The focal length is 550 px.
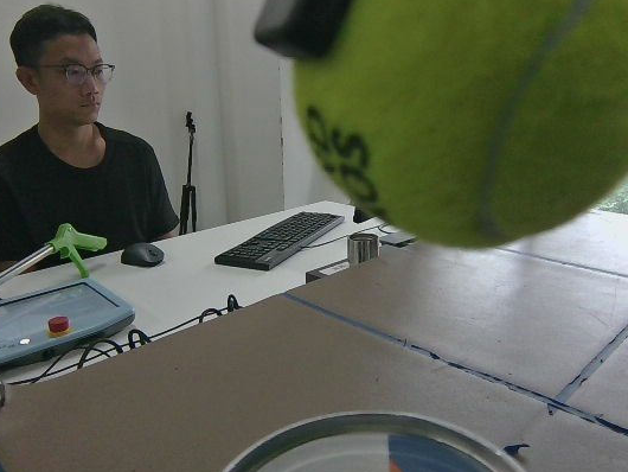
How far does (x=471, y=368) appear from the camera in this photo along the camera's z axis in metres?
0.588

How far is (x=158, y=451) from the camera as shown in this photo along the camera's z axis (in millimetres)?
473

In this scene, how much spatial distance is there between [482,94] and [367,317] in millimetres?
631

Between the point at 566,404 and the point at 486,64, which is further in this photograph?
the point at 566,404

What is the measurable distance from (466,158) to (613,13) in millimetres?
37

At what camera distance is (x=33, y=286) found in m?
1.100

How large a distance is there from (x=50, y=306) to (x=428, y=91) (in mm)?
981

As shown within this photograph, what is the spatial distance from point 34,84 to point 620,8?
1.346 meters

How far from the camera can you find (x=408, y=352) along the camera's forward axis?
0.626 m

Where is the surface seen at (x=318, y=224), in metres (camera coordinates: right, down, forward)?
(0.011, -0.030, 1.465)

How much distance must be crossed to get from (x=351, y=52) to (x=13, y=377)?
2.760 ft

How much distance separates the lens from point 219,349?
644 millimetres

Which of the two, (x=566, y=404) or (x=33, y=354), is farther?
(x=33, y=354)

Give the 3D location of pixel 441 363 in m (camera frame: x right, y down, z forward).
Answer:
(0.139, 0.139, 0.600)

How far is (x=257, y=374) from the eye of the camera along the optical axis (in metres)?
0.589

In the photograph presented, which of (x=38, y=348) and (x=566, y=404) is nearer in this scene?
(x=566, y=404)

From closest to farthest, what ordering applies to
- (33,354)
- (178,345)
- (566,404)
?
(566,404), (178,345), (33,354)

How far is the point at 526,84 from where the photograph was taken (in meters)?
0.102

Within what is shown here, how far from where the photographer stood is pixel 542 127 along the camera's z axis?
0.353 feet

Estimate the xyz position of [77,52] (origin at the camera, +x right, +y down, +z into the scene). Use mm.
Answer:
(-521, -404, 1217)

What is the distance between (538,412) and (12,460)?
46.1 centimetres

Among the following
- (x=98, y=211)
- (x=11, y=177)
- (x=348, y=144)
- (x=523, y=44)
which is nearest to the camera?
(x=523, y=44)

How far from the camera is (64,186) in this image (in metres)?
1.300
